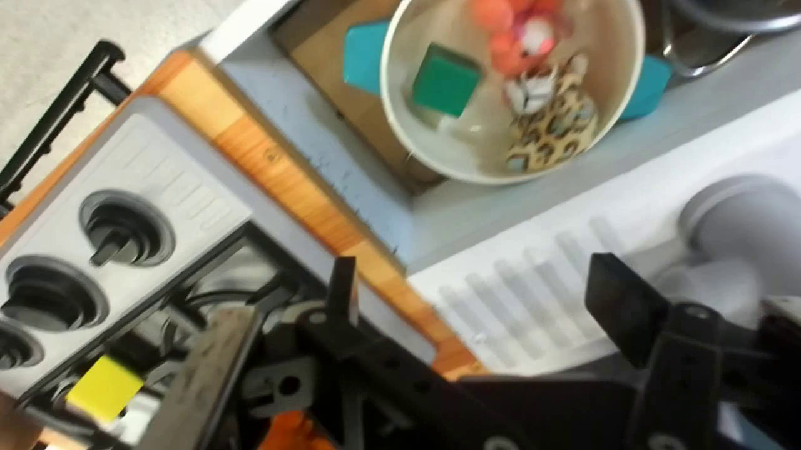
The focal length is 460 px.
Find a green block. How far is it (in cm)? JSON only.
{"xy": [446, 80], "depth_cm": 25.7}
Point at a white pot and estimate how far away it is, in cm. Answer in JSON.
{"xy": [485, 147], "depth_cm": 26.9}
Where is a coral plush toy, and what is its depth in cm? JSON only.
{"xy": [508, 38], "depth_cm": 24.4}
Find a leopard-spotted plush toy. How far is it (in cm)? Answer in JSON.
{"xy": [557, 127], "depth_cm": 24.3}
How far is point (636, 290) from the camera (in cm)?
12.8
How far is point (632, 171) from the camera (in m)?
0.22
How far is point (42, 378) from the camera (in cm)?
32.4
